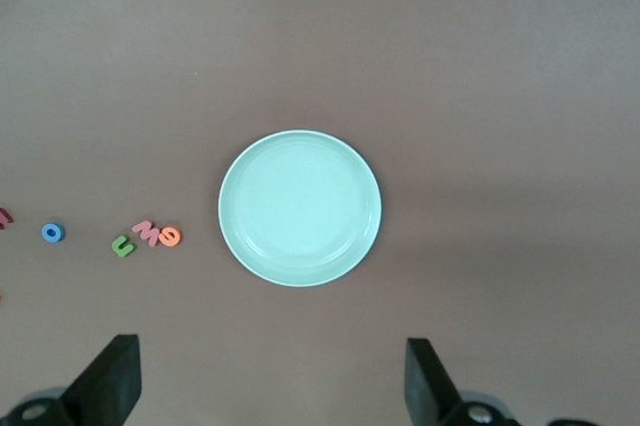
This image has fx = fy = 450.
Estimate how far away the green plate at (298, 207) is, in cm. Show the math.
Actual size: about 20.0 cm
Edges: (217, 208), (381, 208)
Apparent size = 381 - 217 = 164 px
Depth = focal length * actual size / apparent size = 450 * 20.0 / 164 = 54.9 cm
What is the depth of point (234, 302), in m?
0.606
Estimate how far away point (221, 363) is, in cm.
62.7
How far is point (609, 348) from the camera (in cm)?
60.8
